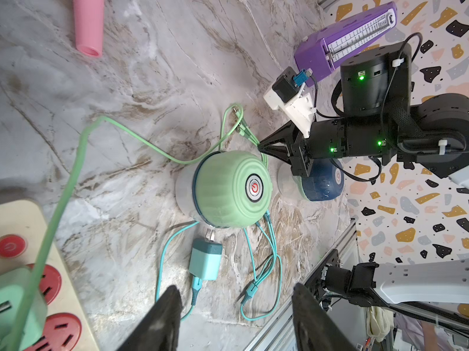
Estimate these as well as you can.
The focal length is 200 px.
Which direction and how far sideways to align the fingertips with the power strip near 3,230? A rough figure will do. Left: 7 in.
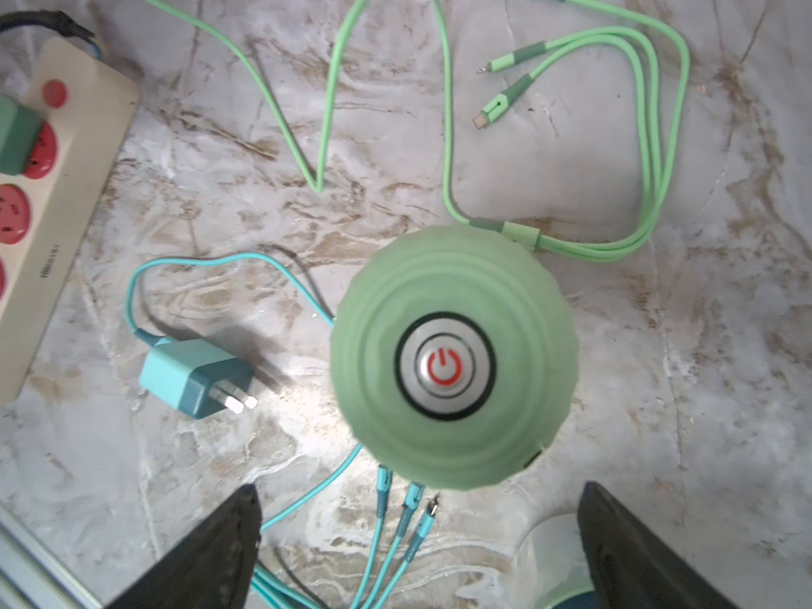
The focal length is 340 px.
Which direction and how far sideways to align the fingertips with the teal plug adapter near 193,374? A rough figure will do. Left: 5 in.
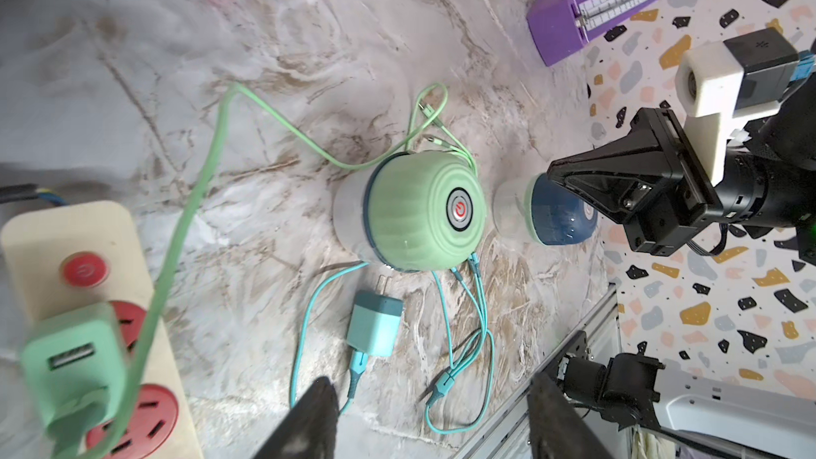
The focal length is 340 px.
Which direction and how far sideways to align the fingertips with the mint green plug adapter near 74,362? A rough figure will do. Left: 6 in.
